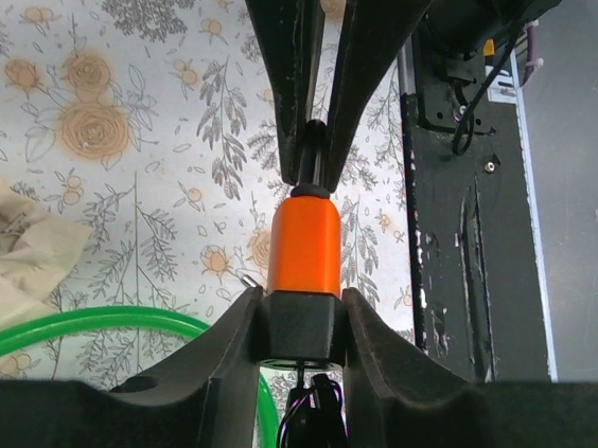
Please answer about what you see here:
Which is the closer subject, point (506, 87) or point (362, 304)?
point (362, 304)

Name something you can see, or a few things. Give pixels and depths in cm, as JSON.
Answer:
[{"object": "lock", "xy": [304, 248], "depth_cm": 11.3}]

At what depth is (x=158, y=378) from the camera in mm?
75

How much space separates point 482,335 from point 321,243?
0.299m

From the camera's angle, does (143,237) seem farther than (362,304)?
Yes

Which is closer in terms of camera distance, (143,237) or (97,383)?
(97,383)

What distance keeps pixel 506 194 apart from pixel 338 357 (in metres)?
0.344

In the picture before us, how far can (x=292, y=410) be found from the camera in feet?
0.357

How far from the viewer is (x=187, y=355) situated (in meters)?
0.089

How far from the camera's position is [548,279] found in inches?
15.53

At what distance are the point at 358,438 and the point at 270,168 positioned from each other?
270mm

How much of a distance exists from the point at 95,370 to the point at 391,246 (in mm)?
224

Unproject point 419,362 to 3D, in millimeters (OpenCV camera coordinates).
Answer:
(22, 26, 84)

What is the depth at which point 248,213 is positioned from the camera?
32.6 cm

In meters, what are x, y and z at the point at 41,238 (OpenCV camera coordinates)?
(-0.140, 0.008, 0.250)

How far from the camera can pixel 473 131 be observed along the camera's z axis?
0.388 m

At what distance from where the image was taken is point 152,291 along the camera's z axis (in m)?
0.294

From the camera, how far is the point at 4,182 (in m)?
0.265
